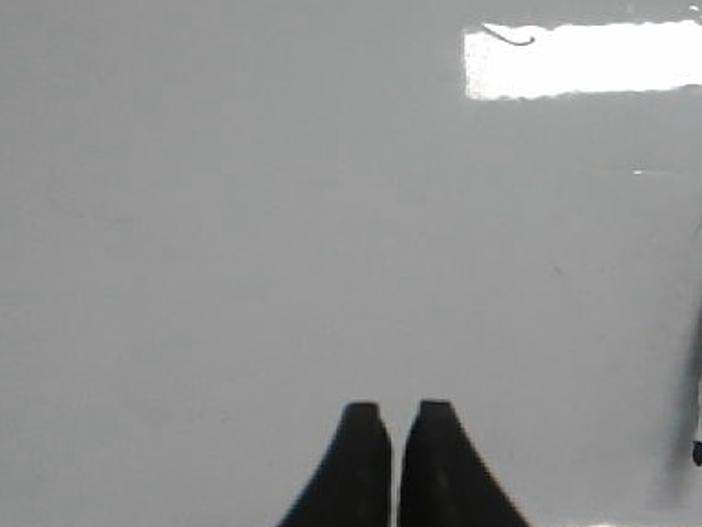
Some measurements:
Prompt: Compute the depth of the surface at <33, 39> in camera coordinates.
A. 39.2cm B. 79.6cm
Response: A.

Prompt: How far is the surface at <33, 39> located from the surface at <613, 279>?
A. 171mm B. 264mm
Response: B.

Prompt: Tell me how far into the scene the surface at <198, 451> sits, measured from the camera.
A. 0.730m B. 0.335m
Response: B.

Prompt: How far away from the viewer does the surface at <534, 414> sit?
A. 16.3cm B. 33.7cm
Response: B.

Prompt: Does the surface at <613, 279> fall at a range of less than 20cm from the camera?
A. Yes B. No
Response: B.

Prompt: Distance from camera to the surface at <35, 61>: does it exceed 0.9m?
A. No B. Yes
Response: A.

